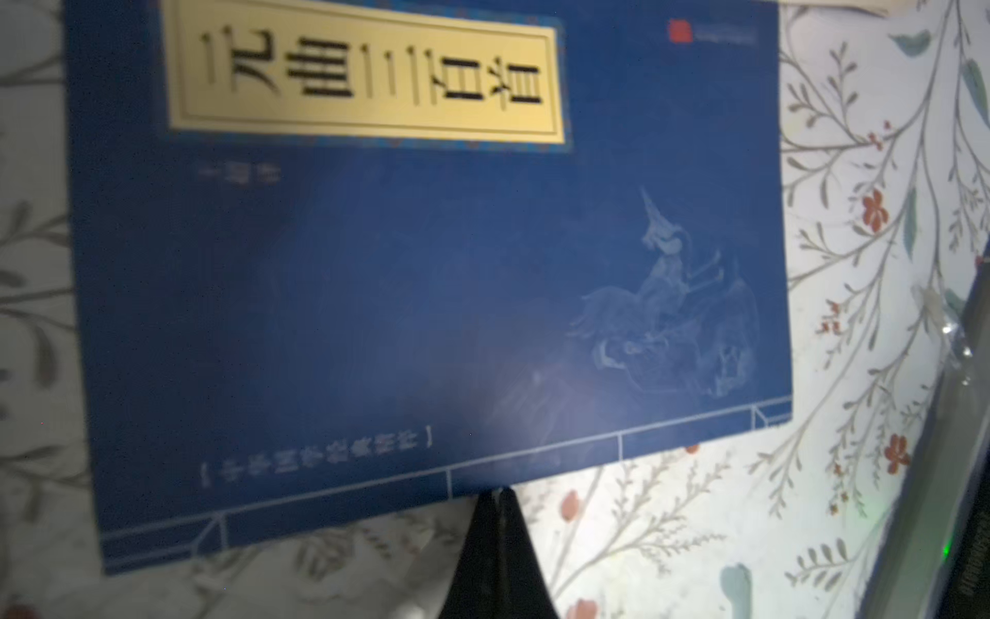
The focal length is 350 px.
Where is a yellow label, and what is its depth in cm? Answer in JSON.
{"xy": [297, 67], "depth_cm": 7.8}
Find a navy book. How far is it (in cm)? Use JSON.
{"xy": [428, 226], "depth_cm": 8.7}
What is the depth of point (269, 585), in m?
0.083
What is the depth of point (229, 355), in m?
0.075
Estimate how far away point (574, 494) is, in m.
0.105
